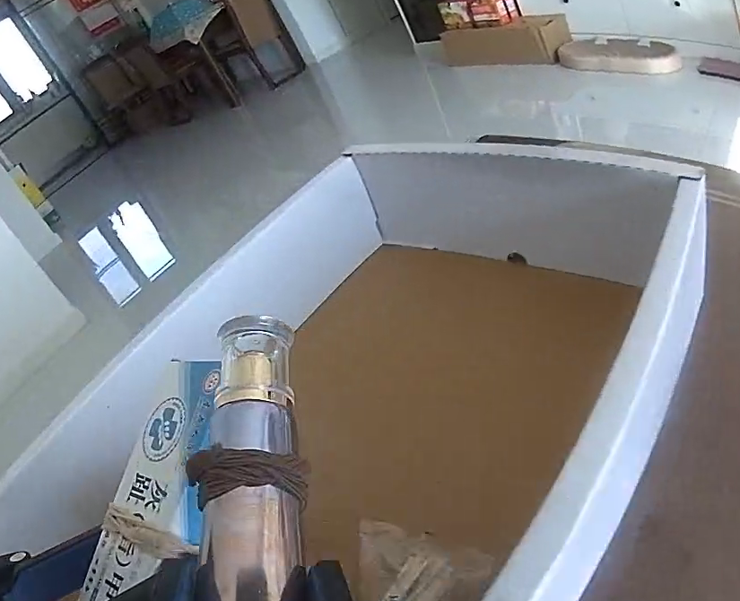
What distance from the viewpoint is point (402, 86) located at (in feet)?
9.648

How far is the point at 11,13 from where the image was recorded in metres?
3.895

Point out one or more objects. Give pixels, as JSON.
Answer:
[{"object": "cream box", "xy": [159, 475]}, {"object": "clear plastic bag", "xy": [416, 574]}]

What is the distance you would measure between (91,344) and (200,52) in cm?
281.8

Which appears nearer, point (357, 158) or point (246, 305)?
point (246, 305)

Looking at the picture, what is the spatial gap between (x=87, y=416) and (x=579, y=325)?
345 millimetres

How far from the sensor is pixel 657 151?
5.391 ft

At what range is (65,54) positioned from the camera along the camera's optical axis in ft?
14.311

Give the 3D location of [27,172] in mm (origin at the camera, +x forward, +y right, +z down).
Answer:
(4330, -3020, -1361)

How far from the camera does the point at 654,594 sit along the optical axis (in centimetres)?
21.1

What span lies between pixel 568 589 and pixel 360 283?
1.075 ft

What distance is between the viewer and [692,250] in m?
0.258

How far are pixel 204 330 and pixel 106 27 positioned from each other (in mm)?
5481

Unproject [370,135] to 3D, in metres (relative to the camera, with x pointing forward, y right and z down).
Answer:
(2.483, 0.031, -0.765)

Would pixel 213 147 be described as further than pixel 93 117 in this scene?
No

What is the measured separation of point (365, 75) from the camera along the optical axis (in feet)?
11.213

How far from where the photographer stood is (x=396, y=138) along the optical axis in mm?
2350

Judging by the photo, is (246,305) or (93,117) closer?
(246,305)
